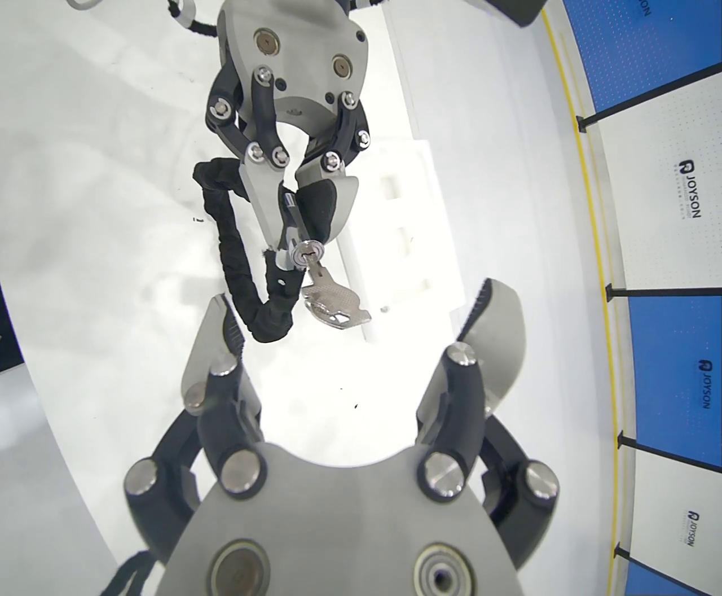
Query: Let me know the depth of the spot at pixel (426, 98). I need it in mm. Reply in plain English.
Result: It's about 1313 mm away.
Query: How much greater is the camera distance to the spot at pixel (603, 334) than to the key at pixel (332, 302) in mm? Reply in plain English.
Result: Looks like 2068 mm.
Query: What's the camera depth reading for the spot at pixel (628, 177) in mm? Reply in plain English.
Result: Maybe 2125 mm.
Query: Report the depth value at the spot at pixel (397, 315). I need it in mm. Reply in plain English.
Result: Looks like 442 mm.
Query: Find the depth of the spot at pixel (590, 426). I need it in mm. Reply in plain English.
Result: 2077 mm, roughly.
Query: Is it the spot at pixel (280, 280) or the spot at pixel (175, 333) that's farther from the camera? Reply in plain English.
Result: Farther: the spot at pixel (175, 333)
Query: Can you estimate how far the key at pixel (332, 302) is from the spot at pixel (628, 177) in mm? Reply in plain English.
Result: 3292 mm
